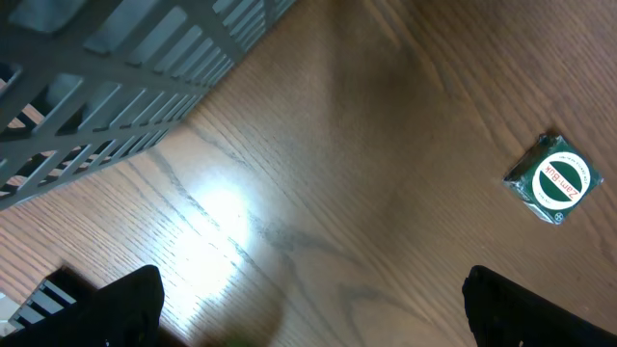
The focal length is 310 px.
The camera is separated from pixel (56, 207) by 0.305 meters.
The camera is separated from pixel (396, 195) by 0.318 meters.
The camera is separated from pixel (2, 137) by 0.101 meters.
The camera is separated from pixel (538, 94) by 0.308 meters.
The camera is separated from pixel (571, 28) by 0.299 meters.
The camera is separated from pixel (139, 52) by 0.120 meters.
